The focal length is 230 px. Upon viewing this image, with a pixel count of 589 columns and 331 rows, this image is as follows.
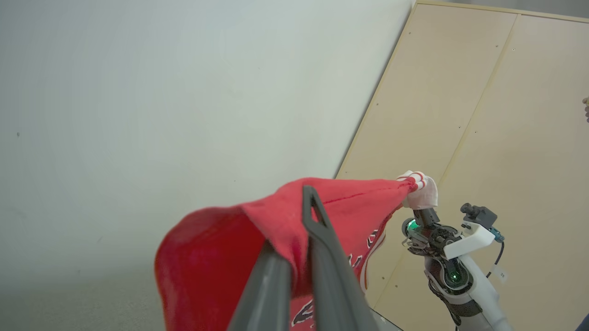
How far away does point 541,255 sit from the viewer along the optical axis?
609 millimetres

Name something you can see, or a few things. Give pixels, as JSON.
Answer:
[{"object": "red cloth", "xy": [207, 257]}]
